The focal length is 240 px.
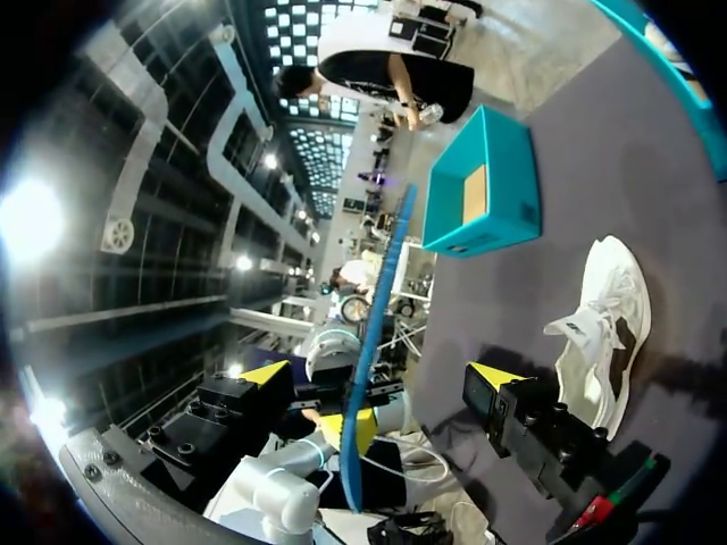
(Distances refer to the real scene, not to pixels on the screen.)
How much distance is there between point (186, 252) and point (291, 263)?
3.713 metres

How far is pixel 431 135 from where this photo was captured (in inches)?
146.78

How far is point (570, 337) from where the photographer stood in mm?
162

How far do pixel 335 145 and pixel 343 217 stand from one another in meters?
2.409

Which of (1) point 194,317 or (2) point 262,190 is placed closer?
(1) point 194,317

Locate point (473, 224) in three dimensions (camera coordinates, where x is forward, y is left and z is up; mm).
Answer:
(433, -183, 107)

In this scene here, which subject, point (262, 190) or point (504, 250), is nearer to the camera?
point (504, 250)

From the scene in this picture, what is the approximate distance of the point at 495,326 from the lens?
517 millimetres

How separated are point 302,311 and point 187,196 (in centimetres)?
452.8

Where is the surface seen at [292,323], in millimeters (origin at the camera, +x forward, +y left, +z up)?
(6173, 2368, -1200)

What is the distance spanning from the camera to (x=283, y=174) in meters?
7.053

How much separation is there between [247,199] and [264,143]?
1.765 meters

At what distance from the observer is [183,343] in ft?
13.468

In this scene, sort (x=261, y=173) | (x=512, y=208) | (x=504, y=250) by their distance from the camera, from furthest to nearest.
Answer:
(x=261, y=173) → (x=504, y=250) → (x=512, y=208)

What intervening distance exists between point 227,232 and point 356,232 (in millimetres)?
3685

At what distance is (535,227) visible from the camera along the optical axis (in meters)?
0.399

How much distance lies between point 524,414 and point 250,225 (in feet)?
24.641

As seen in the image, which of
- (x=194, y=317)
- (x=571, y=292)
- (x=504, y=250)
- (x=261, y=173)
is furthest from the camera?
(x=261, y=173)

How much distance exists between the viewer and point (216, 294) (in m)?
5.313

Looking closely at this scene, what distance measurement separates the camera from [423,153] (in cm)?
407.2

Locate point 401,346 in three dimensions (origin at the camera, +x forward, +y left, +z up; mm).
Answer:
(3338, -321, -974)

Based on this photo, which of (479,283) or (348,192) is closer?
(479,283)

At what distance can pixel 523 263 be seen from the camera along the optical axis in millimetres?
452
